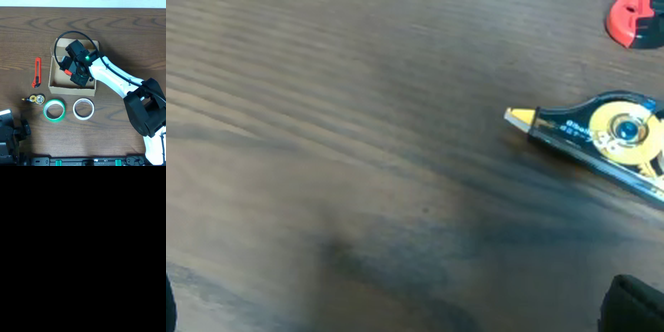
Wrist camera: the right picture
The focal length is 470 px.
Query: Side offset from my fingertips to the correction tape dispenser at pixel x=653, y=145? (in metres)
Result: right: 0.118
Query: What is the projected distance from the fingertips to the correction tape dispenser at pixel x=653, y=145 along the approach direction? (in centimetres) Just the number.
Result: 10.9
